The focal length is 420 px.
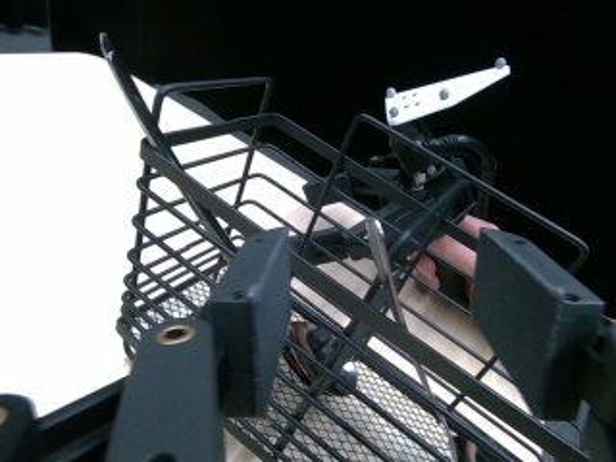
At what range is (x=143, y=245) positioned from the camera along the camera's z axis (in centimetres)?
18.1

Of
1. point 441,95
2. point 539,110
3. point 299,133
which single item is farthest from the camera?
point 539,110

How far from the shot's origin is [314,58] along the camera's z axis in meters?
1.27

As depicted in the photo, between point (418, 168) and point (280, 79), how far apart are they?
118.7cm

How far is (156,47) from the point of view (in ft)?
4.86

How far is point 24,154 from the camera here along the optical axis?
33.5 centimetres

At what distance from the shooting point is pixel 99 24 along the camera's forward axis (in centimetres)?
133.5

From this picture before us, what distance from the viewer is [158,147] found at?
0.481 feet

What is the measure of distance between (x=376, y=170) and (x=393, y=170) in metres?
0.02

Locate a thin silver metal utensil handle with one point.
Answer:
[384, 264]

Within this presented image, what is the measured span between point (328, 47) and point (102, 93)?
3.018 feet

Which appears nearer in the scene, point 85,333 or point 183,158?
point 85,333

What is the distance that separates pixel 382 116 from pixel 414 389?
1188 millimetres

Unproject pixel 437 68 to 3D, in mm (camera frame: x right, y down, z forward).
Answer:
(351, -437, 1090)

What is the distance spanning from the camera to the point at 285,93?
1369 mm

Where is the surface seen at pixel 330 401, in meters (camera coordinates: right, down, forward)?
(0.013, 0.096, 0.234)

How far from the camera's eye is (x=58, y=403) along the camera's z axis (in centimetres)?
20.0

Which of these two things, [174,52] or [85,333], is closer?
[85,333]
